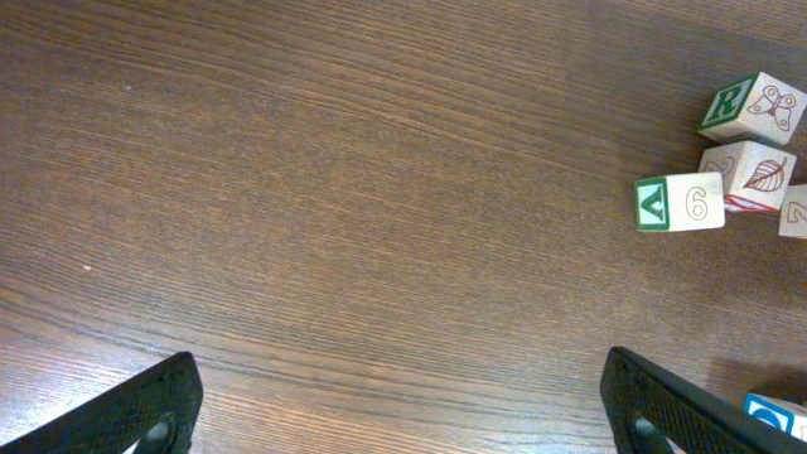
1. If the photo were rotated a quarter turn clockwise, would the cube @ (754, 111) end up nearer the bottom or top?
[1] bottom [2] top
1
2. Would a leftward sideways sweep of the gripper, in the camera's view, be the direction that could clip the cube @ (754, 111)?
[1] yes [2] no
2
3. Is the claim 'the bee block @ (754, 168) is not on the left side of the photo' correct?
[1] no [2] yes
2
